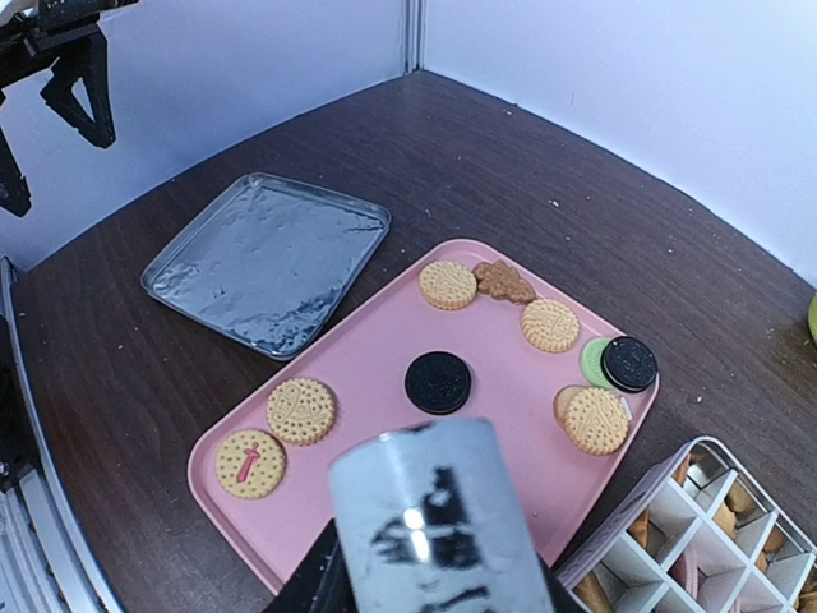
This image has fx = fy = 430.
Would it be wrong to say the gripper is to the left of the flower-shaped cookie in the wrist camera image? -> no
Seen from the wrist camera, should the robot steer its gripper right or left to retreat from the flower-shaped cookie? -> left
